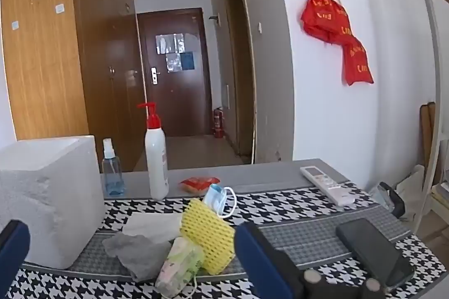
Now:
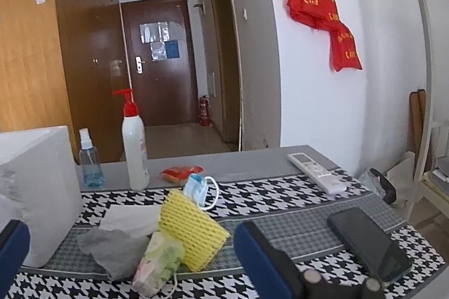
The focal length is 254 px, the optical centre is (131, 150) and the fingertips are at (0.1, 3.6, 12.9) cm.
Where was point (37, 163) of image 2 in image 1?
[68, 170]
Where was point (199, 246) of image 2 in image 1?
[217, 251]
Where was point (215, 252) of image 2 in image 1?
[232, 257]
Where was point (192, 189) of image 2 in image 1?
[212, 198]
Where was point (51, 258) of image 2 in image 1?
[75, 261]
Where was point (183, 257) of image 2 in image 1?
[203, 261]
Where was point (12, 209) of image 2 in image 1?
[44, 213]
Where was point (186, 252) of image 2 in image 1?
[205, 257]
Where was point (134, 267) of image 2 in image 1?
[157, 270]
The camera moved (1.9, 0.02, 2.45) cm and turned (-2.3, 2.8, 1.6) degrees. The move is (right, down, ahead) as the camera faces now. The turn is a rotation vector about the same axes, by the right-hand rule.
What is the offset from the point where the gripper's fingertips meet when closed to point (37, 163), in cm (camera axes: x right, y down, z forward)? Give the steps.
Same point in image 1: (68, 170)
Lens distortion: too large to triangulate
Estimated depth ~ 32.1 cm
Right of the camera ~ -12.5 cm
Down from the camera ~ 1.7 cm
From the fingertips = (right, down, depth) - fingertips = (-12.5, 1.7, 32.1) - (0.1, 3.6, 12.9) = (-12.6, -1.9, 19.2) cm
Would the fingertips close on that exact spot? no
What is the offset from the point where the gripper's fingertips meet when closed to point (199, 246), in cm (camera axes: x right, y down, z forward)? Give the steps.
Same point in image 1: (217, 251)
Lens distortion: too large to triangulate
Estimated depth ~ 28.7 cm
Right of the camera ~ 8.3 cm
Down from the camera ~ 11.8 cm
From the fingertips = (right, down, depth) - fingertips = (8.3, 11.8, 28.7) - (0.1, 3.6, 12.9) = (8.2, 8.2, 15.8) cm
Would the fingertips close on that exact spot? no
